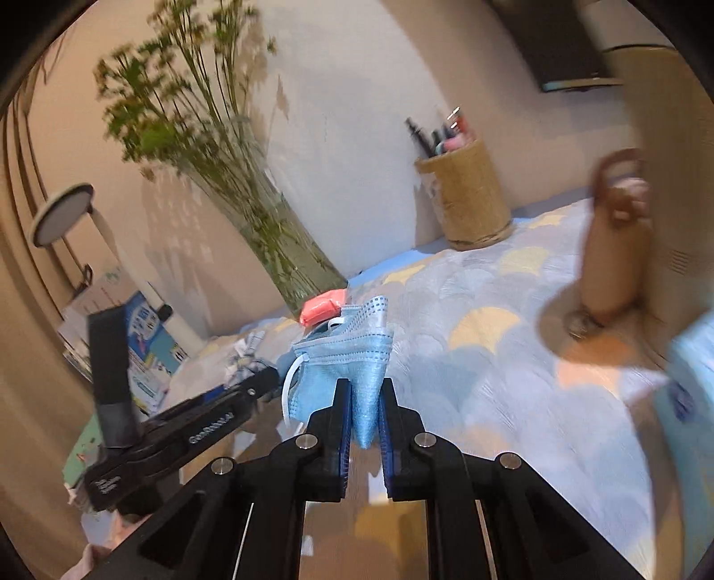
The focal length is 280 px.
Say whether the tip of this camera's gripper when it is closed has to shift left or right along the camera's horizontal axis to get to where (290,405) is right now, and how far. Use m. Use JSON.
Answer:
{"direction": "left", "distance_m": 0.042}

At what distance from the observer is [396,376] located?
0.689 feet

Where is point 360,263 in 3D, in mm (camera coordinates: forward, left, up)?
(427, -1, 83)

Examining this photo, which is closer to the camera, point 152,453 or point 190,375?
point 152,453

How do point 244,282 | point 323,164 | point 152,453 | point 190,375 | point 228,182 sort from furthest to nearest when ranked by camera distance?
point 244,282, point 190,375, point 323,164, point 228,182, point 152,453

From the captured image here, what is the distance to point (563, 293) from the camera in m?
0.173

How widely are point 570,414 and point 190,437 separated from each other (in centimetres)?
20.2

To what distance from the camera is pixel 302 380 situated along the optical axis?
15.6 cm

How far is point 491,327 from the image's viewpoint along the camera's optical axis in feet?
0.630

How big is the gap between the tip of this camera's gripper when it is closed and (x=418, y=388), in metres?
0.073

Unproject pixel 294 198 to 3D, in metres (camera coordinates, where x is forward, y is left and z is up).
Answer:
(0.372, 0.096, 0.175)

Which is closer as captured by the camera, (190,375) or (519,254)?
(519,254)

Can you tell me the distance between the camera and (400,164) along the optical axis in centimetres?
32.8

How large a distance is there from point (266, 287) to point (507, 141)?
1.506ft

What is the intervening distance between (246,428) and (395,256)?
12.22 inches

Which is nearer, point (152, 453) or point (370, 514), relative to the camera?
point (152, 453)

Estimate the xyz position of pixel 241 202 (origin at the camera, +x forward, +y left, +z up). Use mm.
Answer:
(308, 152, 147)

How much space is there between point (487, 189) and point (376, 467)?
284 millimetres

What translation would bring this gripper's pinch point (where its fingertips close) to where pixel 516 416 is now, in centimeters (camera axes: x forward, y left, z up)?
(0.2, -8.8, -2.0)

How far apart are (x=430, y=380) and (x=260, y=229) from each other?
0.286 meters

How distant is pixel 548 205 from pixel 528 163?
0.067 metres

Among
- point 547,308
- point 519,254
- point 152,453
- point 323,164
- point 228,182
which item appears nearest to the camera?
point 152,453

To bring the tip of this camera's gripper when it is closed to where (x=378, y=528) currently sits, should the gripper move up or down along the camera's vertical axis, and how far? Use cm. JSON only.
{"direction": "down", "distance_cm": 8.1}

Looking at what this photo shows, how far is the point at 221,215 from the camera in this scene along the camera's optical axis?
1.304ft

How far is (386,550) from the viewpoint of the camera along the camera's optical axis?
0.349ft

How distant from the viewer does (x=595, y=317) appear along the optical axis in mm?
133

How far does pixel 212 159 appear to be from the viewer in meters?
0.267
